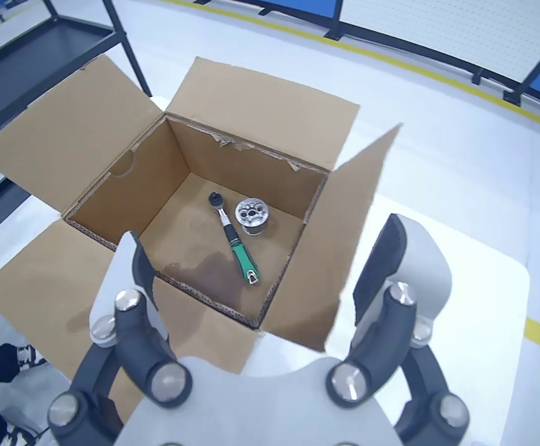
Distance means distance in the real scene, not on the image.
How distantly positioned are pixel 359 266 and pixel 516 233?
132.5cm

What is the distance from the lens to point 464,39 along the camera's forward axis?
1.523 m

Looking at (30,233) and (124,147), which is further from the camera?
(30,233)

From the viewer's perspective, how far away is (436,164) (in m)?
1.347

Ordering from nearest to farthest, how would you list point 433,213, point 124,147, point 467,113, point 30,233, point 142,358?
point 142,358, point 124,147, point 30,233, point 433,213, point 467,113

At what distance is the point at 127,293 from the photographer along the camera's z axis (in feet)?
0.266

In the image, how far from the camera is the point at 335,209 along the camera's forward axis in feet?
0.845

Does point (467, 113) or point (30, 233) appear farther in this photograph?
point (467, 113)

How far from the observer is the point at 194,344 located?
0.248m

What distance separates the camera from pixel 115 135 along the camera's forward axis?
1.166 feet

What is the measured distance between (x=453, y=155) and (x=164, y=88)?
6.340 feet

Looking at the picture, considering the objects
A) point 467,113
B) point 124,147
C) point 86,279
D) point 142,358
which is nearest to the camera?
point 142,358

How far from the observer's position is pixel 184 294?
27.0cm

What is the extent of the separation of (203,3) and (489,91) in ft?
8.875

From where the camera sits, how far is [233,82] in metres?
0.386

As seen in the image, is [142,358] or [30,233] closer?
[142,358]

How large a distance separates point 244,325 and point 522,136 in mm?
2217

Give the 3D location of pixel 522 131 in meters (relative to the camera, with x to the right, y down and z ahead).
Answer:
(1.727, -0.612, 1.481)

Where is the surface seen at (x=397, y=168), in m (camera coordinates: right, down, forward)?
(0.714, -0.291, 1.328)

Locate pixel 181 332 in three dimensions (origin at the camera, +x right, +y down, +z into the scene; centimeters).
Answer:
(-9.2, 11.5, 25.3)

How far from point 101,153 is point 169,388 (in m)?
0.394

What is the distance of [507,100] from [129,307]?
2580 mm

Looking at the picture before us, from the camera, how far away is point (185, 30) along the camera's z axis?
195.9 cm
